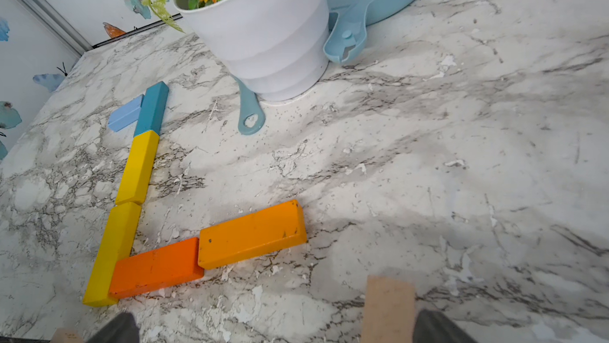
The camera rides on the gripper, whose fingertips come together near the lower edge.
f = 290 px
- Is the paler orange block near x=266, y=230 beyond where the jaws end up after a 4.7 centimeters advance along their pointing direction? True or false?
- true
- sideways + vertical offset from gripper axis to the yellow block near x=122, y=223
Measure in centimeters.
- 15.1 centimeters to the left, 9.2 centimeters down
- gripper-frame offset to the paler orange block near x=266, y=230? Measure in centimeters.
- 0.4 centimeters to the left, 5.0 centimeters down, 11.1 centimeters forward
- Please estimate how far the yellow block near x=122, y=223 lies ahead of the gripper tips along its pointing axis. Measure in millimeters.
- about 173 millimeters
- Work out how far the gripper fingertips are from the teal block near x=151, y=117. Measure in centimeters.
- about 33.5 centimeters
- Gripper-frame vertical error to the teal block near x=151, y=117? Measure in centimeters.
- 2.7 centimeters down
